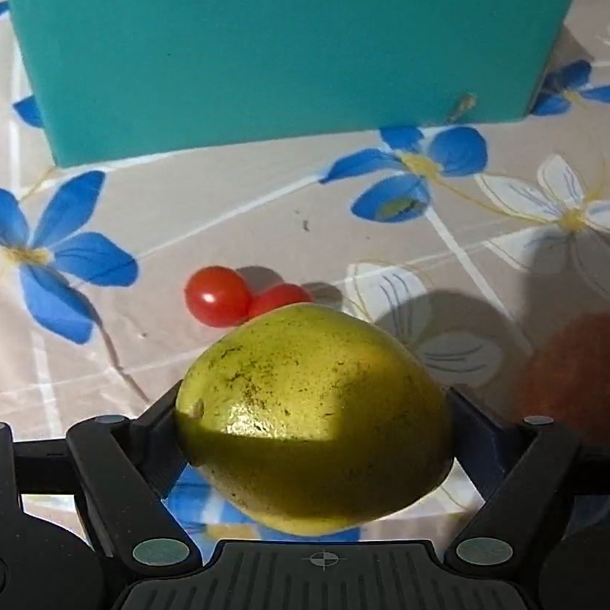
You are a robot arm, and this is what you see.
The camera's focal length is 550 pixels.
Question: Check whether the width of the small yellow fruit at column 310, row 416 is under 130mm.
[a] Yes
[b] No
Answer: [a] Yes

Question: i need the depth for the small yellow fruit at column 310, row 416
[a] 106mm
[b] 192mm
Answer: [a] 106mm

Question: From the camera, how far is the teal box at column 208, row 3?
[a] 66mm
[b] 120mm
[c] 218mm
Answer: [c] 218mm

